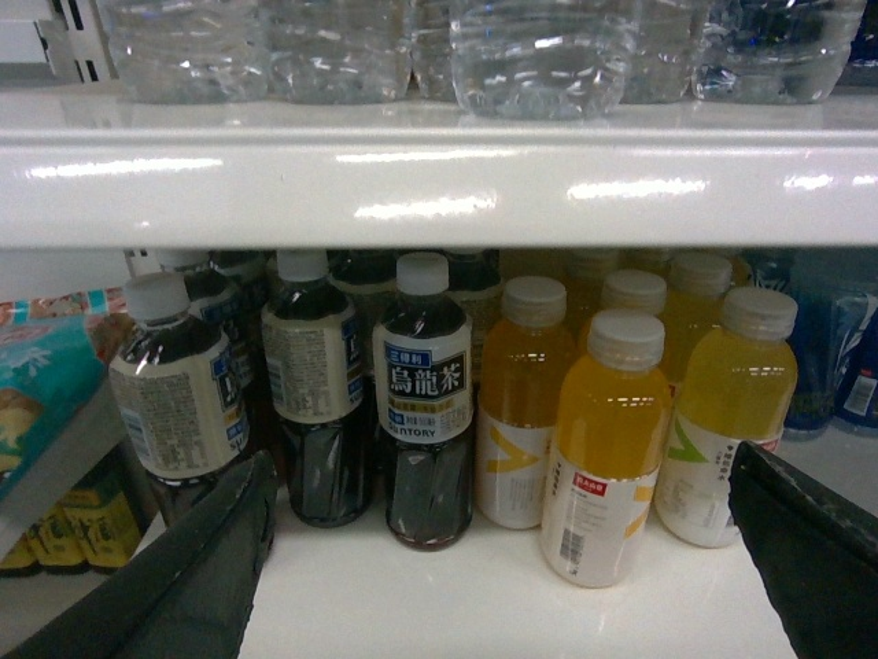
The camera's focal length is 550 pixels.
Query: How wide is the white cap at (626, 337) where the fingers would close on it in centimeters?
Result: 4.0 centimeters.
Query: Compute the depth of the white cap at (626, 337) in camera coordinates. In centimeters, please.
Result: 29.4 centimeters.
